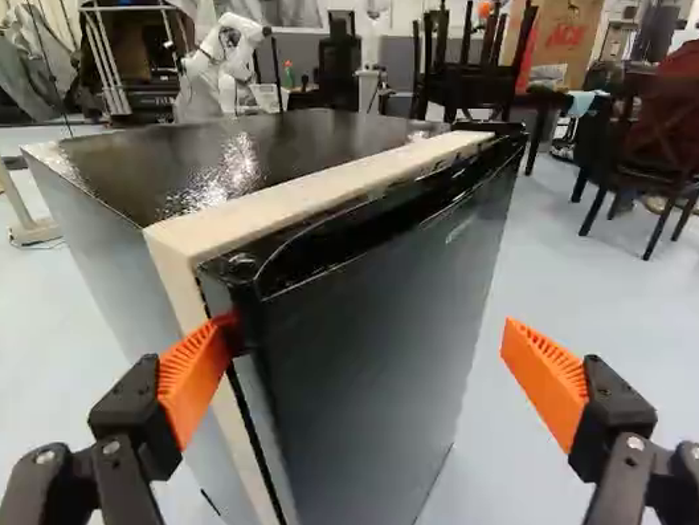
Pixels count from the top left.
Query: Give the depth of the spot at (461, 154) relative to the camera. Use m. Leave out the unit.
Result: 0.32
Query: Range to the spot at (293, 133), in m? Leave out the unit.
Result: 0.41
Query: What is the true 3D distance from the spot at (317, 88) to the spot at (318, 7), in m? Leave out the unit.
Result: 1.36
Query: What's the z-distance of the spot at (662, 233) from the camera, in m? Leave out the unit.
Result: 1.83
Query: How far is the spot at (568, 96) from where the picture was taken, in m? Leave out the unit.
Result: 1.87
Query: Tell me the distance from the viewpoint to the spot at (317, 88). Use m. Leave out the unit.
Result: 2.67
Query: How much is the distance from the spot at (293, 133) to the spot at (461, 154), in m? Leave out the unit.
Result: 0.22
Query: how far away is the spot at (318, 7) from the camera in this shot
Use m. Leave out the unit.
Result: 3.28
